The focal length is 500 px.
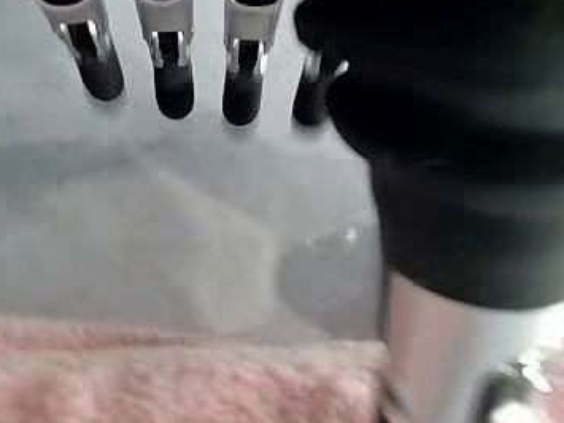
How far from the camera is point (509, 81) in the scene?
53 mm

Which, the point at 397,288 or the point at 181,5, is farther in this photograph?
the point at 181,5

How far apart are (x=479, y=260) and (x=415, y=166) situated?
0.055 ft

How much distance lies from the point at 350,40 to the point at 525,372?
3.03 inches

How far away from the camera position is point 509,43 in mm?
50

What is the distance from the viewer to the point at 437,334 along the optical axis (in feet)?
0.29

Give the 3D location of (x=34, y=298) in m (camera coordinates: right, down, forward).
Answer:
(-0.097, 0.034, 0.187)

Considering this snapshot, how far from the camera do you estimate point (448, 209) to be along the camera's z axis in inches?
2.63

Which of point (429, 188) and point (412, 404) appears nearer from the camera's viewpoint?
point (429, 188)

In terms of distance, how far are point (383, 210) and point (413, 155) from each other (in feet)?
0.06

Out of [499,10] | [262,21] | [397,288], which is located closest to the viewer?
[499,10]

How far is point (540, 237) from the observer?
0.213ft

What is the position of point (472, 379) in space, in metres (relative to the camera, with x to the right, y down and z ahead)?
(0.033, 0.030, 0.095)

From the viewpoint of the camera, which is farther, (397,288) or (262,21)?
(262,21)

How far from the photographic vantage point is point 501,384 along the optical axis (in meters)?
0.10

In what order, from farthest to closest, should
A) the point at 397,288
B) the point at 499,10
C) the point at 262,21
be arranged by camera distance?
the point at 262,21
the point at 397,288
the point at 499,10

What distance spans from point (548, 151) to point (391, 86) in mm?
18

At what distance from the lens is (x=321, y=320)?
21.4 cm

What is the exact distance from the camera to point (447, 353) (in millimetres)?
92

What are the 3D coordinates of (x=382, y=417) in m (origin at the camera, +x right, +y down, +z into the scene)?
(0.022, 0.047, 0.121)

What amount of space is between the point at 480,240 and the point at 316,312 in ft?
0.50

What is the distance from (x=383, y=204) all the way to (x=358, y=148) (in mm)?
11

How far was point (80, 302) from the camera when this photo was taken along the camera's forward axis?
0.19 meters
